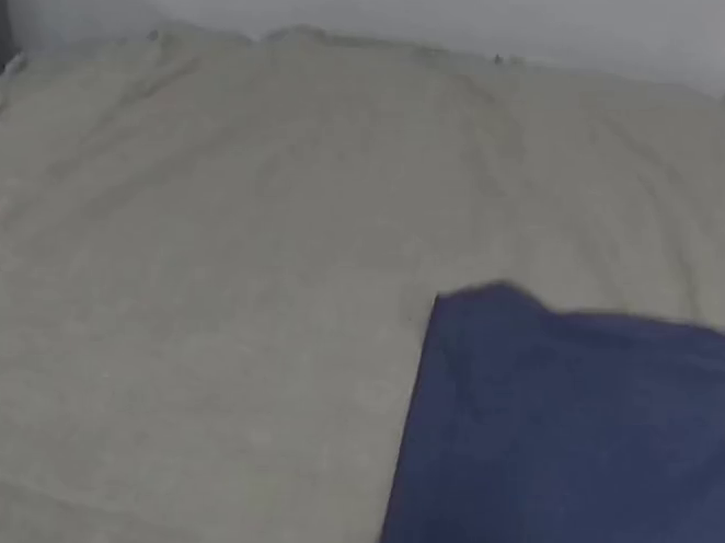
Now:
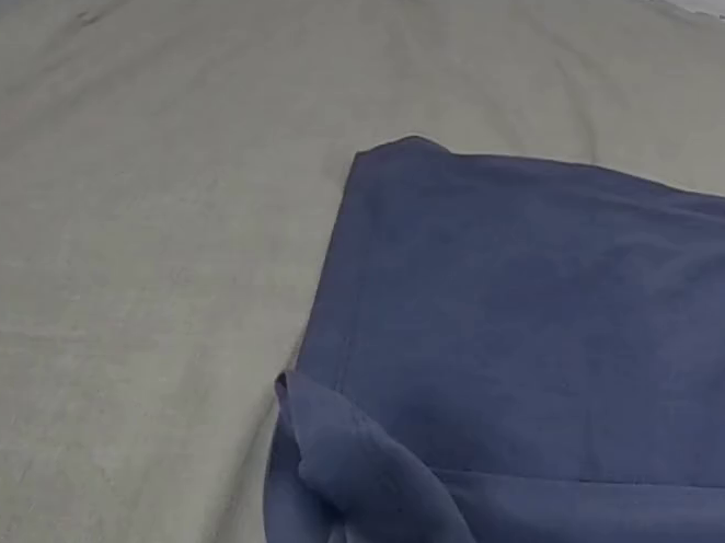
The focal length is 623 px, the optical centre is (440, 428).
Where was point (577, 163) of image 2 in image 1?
[679, 319]
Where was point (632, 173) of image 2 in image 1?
out of view
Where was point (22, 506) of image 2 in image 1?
out of view
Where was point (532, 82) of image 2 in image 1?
[621, 207]
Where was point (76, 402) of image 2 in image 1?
out of view
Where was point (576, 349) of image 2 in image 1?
out of view
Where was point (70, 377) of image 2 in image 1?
out of view
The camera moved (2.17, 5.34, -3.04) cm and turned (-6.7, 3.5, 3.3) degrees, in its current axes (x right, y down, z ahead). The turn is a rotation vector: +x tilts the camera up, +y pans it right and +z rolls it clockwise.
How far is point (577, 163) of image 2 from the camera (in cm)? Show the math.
In image 1: (679, 319)
Lens distortion: too large to triangulate
Depth by eye ≈ 33.1 cm
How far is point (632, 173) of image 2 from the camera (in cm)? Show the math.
In image 1: out of view, so can't triangulate
Depth by eye ≈ 33.7 cm
